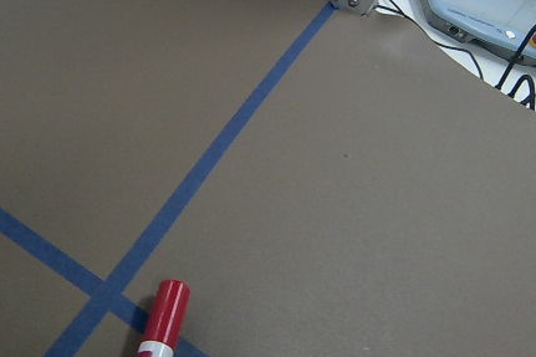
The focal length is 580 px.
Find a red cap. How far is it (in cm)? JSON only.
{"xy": [168, 315], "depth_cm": 26.5}
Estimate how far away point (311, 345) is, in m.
0.291
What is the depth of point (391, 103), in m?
0.466
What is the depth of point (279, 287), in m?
0.307
